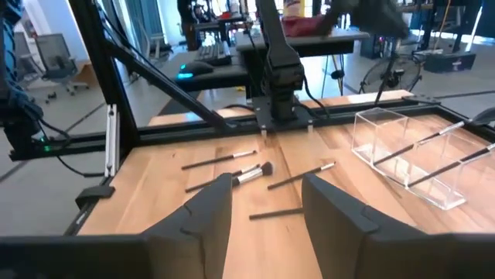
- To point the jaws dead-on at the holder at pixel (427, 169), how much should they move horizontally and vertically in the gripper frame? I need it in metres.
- Move 0.292 meters right and 0.133 meters down.
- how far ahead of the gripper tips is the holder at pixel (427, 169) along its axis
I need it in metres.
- The holder is 0.274 meters ahead.
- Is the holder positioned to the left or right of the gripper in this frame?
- Right!
